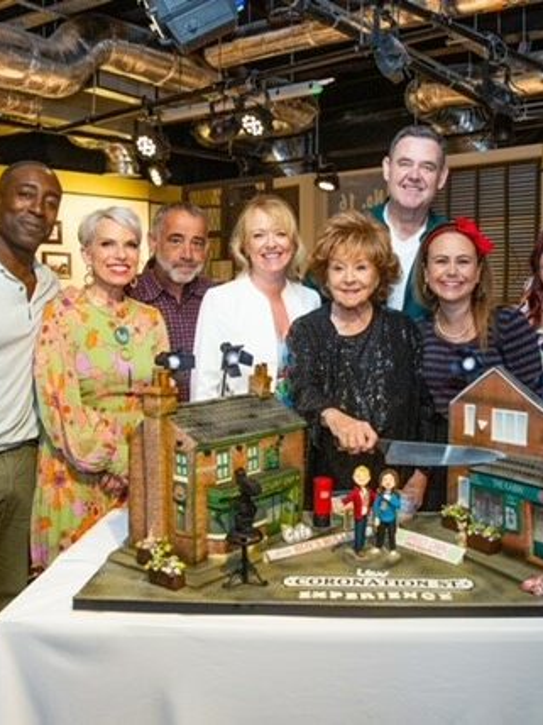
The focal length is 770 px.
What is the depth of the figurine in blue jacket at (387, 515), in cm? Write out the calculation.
Endpoints: (391, 469), (387, 559)
True span ≈ 18.6 cm
Span in pixels = √((391 - 387)² + (559 - 469)²) = 90 px
Depth = focal length × true span / span in pixels = 770 × 18.6 / 90 = 159.1 cm
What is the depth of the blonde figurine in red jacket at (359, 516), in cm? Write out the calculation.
Endpoints: (358, 465), (358, 557)
True span ≈ 19.0 cm
Span in pixels = 557 - 465 = 92 px
Depth = focal length × true span / span in pixels = 770 × 19.0 / 92 = 159.0 cm
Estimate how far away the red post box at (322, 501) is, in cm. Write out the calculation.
Endpoints: (323, 475), (323, 528)
True span ≈ 11.8 cm
Span in pixels = 528 - 475 = 53 px
Depth = focal length × true span / span in pixels = 770 × 11.8 / 53 = 171.4 cm
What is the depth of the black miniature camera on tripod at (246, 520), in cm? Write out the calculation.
Endpoints: (243, 467), (245, 584)
True span ≈ 22.4 cm
Span in pixels = √((245 - 243)² + (584 - 467)²) = 117 px
Depth = focal length × true span / span in pixels = 770 × 22.4 / 117 = 147.4 cm
